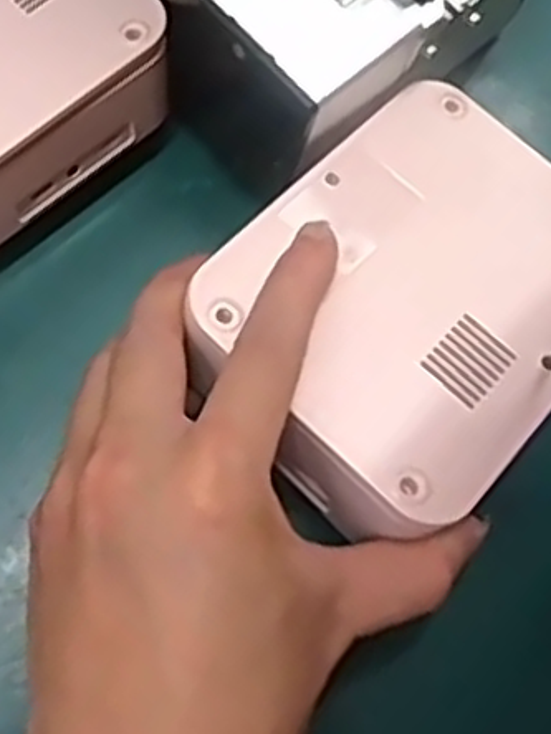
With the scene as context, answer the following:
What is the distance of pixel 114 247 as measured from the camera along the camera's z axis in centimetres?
35.5

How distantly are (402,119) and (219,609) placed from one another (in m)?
0.171

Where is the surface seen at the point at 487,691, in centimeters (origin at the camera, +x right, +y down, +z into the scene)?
(6.2, 9.5, 33.4)

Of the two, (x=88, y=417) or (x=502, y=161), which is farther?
(x=502, y=161)

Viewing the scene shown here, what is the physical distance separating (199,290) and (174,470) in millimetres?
64

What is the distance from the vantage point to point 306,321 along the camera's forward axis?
27.9cm

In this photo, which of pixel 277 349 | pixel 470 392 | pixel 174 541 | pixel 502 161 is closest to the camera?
pixel 174 541

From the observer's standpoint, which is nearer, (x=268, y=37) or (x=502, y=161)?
(x=268, y=37)

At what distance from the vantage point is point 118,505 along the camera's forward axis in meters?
0.248

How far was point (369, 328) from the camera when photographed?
0.300 meters

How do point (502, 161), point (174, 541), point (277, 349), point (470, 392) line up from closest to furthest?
point (174, 541), point (277, 349), point (470, 392), point (502, 161)

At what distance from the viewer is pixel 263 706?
0.809 ft

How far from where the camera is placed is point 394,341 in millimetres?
300

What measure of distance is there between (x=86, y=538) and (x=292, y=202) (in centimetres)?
11.9

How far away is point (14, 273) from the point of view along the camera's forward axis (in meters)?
0.345

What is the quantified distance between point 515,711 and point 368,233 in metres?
0.149

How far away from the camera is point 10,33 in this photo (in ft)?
0.992

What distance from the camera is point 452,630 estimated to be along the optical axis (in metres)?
0.338

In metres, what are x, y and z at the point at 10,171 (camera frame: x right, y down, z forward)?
(-0.081, -0.060, 0.300)

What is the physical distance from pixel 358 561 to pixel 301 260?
0.269 feet

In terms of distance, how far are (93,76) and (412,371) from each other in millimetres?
129

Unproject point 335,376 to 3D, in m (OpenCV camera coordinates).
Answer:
(0.016, 0.002, 0.291)

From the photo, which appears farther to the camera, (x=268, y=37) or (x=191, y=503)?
(x=268, y=37)
